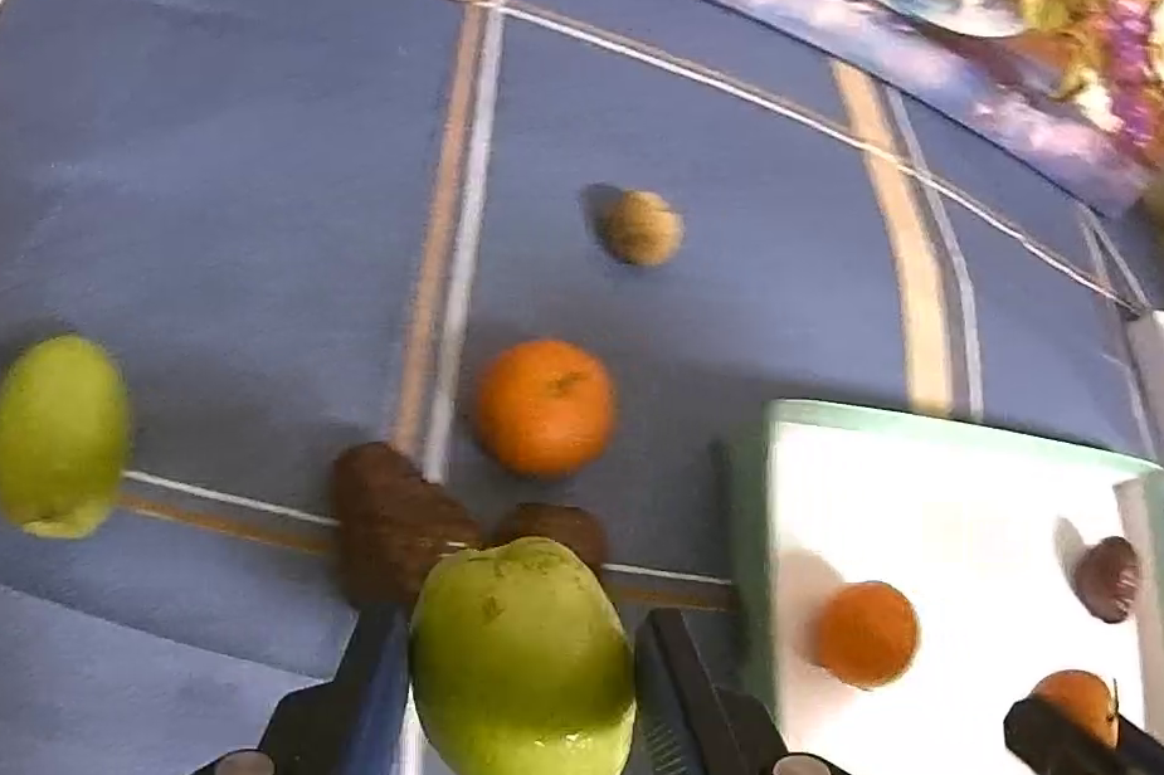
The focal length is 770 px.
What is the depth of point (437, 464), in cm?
21.8
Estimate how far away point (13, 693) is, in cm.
15.8
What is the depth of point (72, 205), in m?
0.206
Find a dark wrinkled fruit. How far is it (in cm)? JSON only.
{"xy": [1104, 578], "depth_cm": 27.4}
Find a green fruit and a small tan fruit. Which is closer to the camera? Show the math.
Green fruit: at (516, 639), depth ≈ 10.9 cm
Small tan fruit: at (642, 230), depth ≈ 25.0 cm
Depths: 10.9 < 25.0
Answer: green fruit
